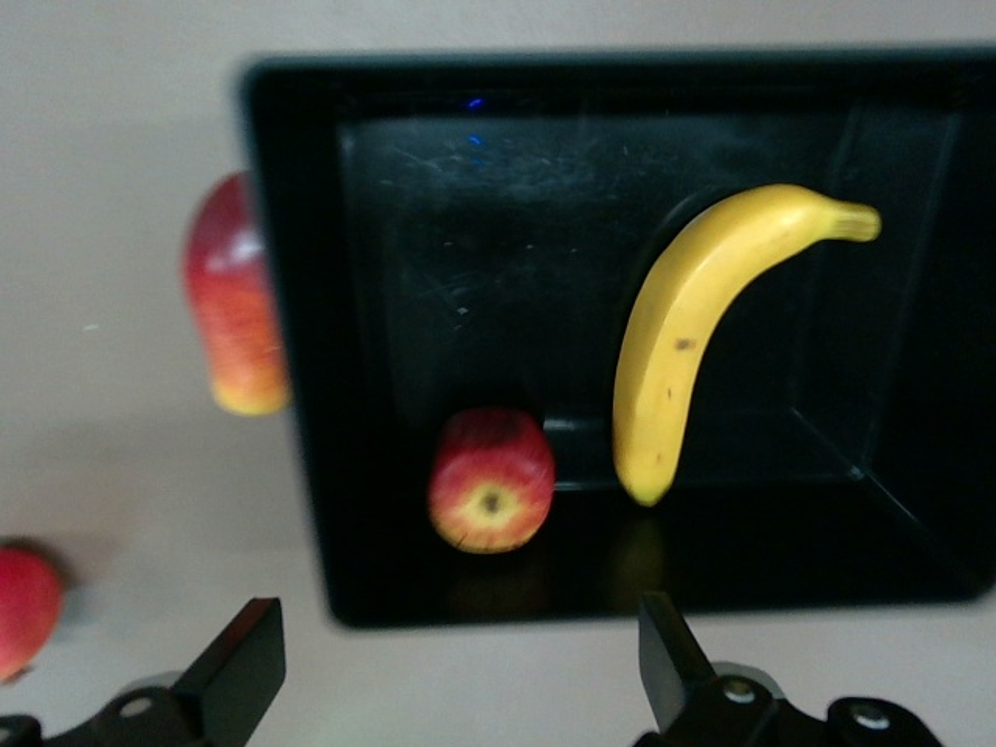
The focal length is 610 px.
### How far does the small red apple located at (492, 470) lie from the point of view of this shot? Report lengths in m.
It's roughly 0.293 m from the lens.

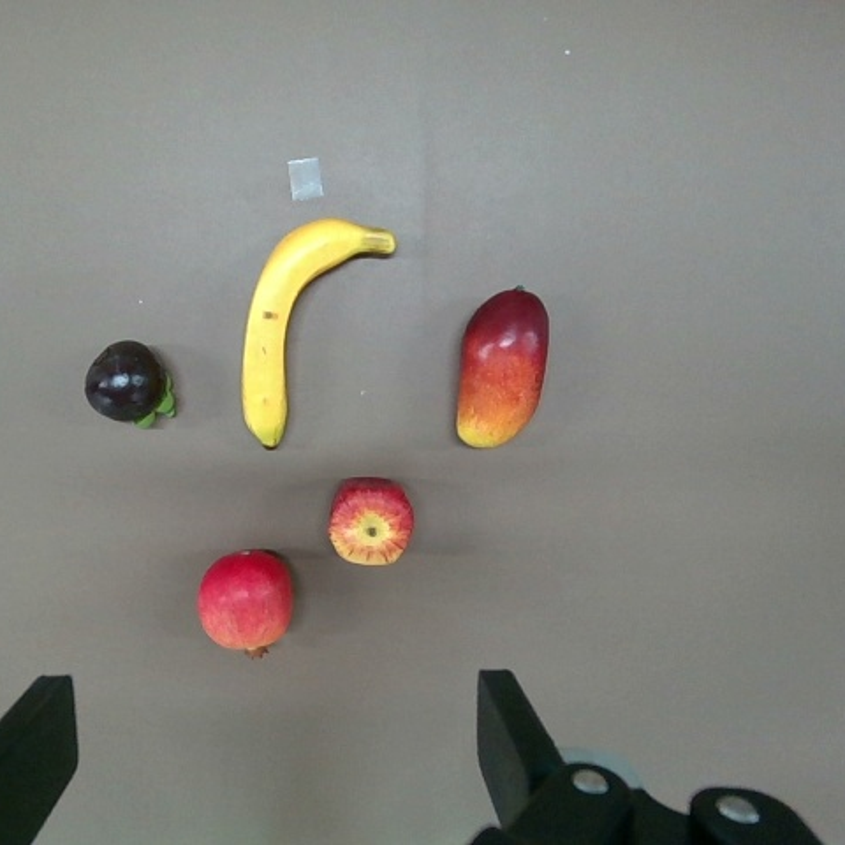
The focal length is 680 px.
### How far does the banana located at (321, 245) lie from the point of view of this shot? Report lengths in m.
It's roughly 0.506 m from the lens.

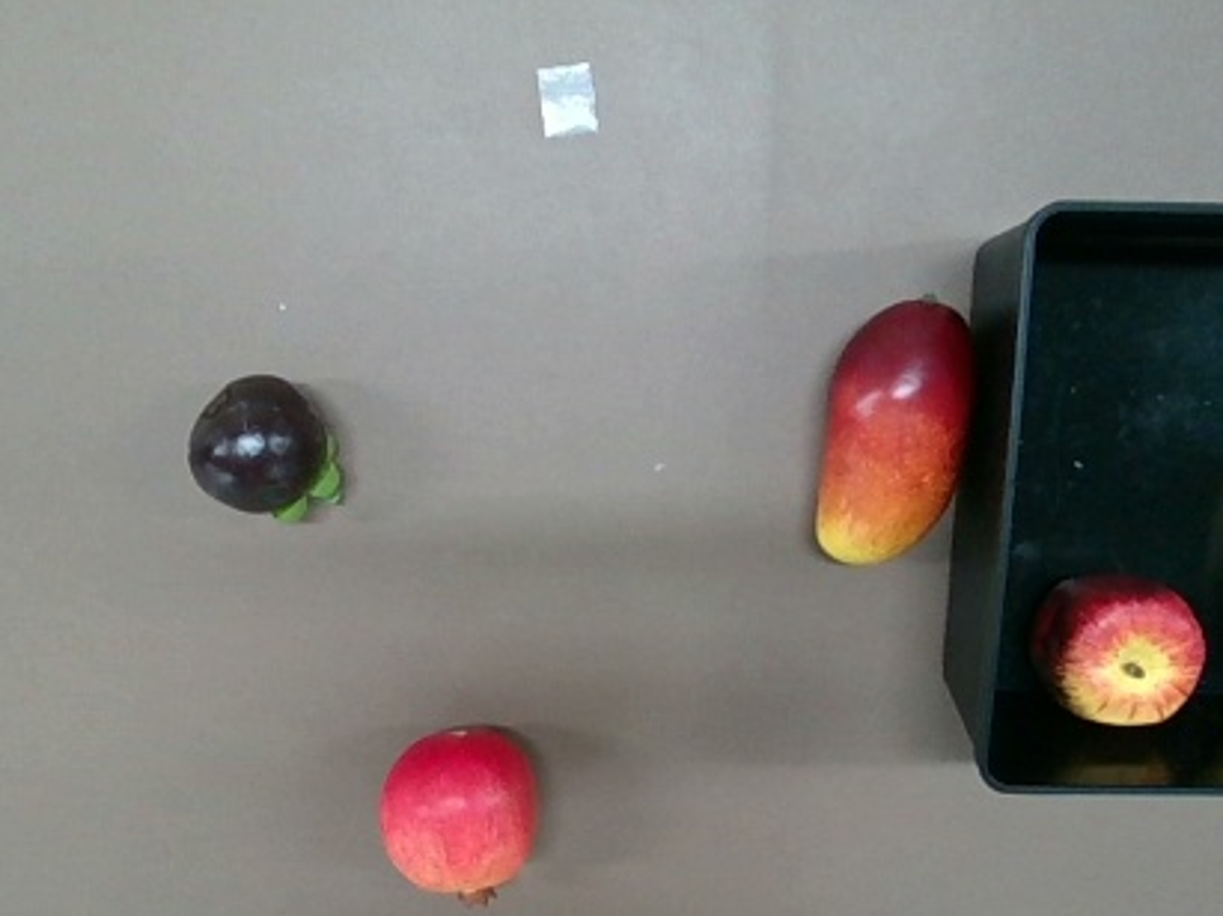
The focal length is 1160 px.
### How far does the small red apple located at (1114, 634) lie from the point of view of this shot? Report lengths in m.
It's roughly 0.511 m from the lens.

